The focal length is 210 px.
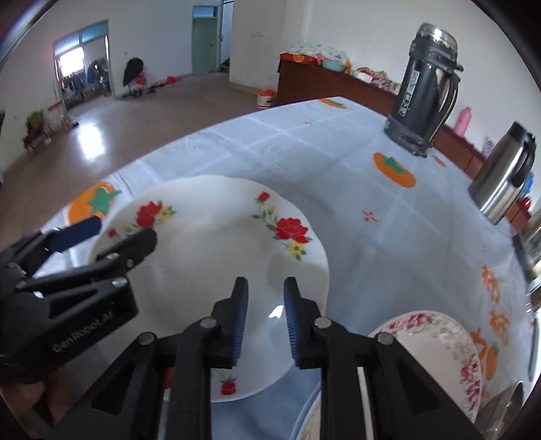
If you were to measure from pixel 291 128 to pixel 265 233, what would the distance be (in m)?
0.248

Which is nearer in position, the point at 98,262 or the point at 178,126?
the point at 98,262

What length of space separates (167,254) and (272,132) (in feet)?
0.840

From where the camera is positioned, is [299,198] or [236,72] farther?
[236,72]

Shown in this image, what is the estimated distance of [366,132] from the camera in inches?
14.90

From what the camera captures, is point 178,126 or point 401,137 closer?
point 401,137

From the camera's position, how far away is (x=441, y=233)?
0.211m

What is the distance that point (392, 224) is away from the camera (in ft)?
0.684

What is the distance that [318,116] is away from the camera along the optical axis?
15.50 inches

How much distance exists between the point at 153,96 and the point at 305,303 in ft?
15.026

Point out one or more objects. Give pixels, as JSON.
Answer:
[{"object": "dark vacuum jug", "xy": [423, 91]}, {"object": "pink-flowered dish", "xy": [439, 342]}, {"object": "steel flask", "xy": [504, 176]}]

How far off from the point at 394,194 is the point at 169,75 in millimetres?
5779

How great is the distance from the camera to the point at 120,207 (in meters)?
0.190

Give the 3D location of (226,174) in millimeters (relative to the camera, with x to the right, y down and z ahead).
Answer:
(-45, -67, 234)

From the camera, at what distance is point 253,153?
0.266 m

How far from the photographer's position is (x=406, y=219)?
0.217 m

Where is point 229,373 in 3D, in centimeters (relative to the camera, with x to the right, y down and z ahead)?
(-1.9, 7.8, 9.4)

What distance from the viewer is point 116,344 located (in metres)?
0.090
